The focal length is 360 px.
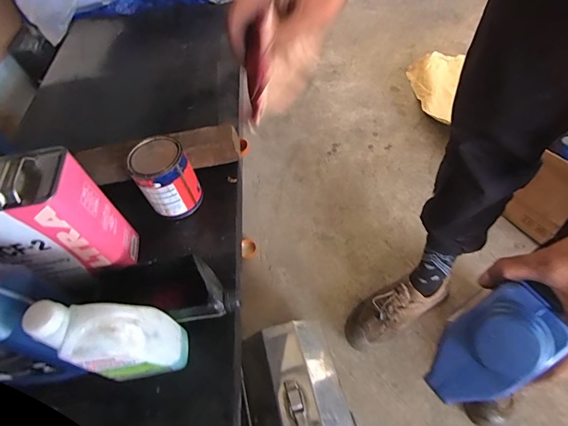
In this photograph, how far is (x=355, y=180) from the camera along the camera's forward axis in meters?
1.15

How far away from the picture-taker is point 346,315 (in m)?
0.91

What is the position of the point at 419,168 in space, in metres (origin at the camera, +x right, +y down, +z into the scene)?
(0.428, -0.139, 1.125)

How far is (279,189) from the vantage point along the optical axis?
113.2cm

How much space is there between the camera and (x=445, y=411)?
2.555 feet

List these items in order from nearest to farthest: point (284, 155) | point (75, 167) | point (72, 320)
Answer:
point (72, 320), point (75, 167), point (284, 155)

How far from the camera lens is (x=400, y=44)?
61.36 inches

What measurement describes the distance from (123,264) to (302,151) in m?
0.71

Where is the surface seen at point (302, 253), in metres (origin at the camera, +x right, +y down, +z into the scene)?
(0.054, 0.118, 1.052)

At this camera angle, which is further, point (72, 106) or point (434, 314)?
point (72, 106)

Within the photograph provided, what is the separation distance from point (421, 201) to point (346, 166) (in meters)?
0.27

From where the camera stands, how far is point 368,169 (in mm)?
1164

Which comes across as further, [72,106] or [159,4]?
[159,4]

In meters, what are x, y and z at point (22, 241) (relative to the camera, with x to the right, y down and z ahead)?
(-0.389, 0.043, 0.532)

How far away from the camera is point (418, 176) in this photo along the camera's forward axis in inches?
43.61

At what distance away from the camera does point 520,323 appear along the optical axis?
10.60 inches

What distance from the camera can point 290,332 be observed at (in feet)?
2.44

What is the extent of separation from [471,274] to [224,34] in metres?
1.03

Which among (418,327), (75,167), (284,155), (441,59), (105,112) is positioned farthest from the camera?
(441,59)

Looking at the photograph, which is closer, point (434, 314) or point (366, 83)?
point (434, 314)

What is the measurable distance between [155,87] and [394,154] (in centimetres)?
78.1

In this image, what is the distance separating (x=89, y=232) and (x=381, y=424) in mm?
709

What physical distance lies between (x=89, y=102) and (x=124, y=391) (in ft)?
2.71
